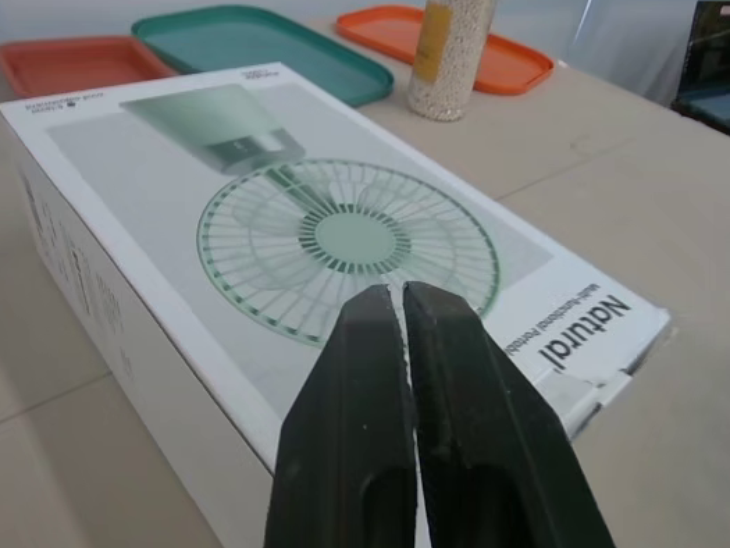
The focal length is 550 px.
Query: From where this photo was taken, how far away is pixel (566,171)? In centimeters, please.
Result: 48.1 centimeters
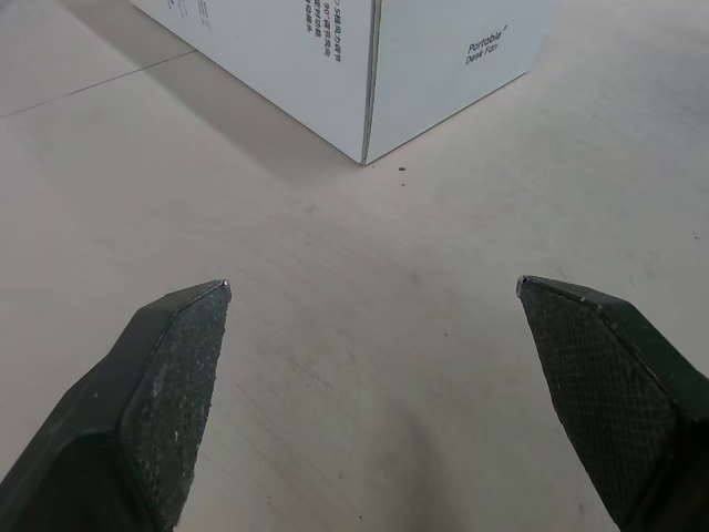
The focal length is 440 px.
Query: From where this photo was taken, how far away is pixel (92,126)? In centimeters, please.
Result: 22.9 centimeters
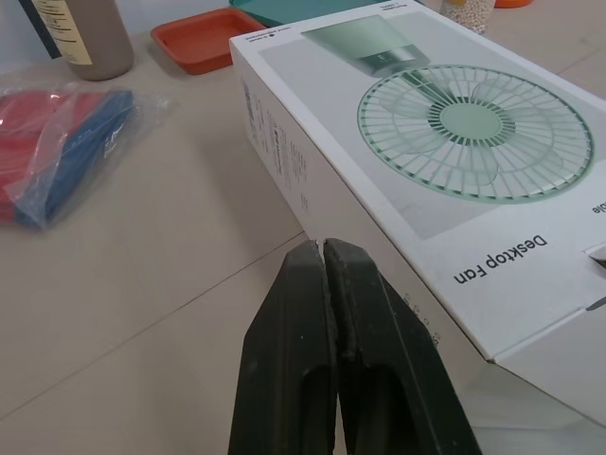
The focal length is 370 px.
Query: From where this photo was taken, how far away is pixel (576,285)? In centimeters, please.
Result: 11.9 centimeters
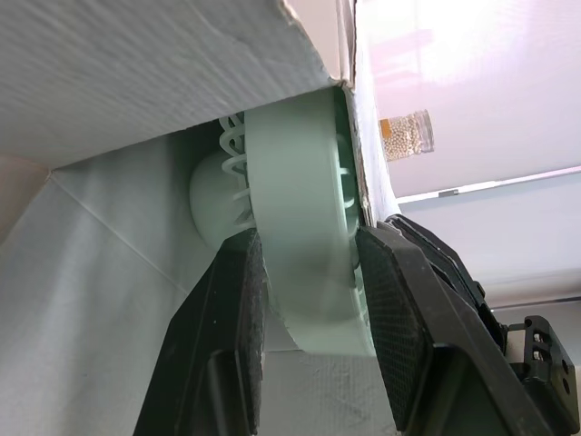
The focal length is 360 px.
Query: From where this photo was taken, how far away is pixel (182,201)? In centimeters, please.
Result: 14.9 centimeters
